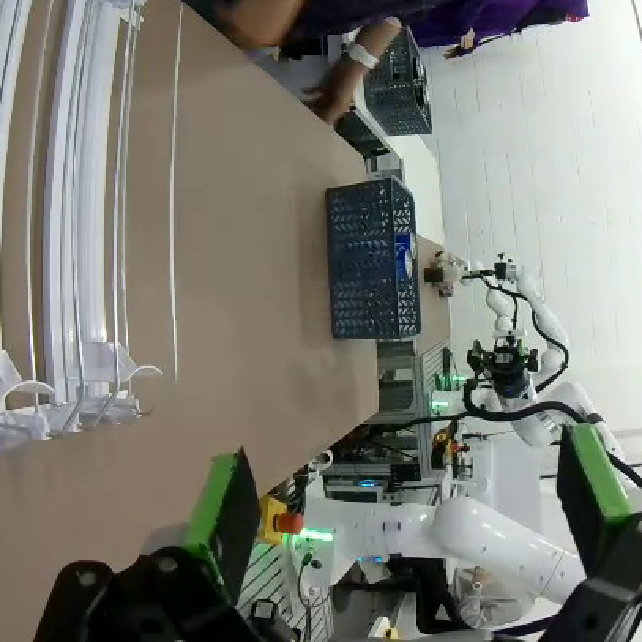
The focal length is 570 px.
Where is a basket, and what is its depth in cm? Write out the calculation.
Pixel: (369, 215)
Opposite edges: (368, 181), (377, 337)
Size in the image = √((377 − 368)² + (337 − 181)²) = 156 px
True size ≈ 27.0 cm
Distance = focal length × true size / size in the image = 570 × 27.0 / 156 = 98.7 cm
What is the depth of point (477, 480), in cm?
293.1
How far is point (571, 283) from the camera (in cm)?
440.6
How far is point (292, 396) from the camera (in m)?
0.824
